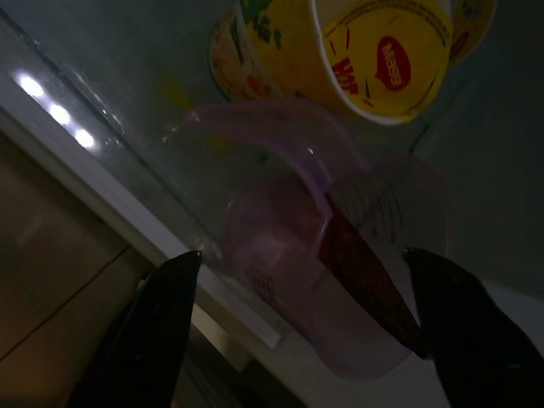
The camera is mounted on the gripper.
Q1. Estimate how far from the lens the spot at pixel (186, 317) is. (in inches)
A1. roughly 3.8 in

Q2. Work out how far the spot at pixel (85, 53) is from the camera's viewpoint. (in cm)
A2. roughly 17.5 cm

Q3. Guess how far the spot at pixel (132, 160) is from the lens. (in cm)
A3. roughly 18.9 cm

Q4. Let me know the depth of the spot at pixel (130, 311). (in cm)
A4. roughly 8.6 cm

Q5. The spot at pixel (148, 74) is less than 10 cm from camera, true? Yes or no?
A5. no

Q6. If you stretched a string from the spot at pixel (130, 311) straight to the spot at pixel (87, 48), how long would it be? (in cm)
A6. roughly 15.3 cm

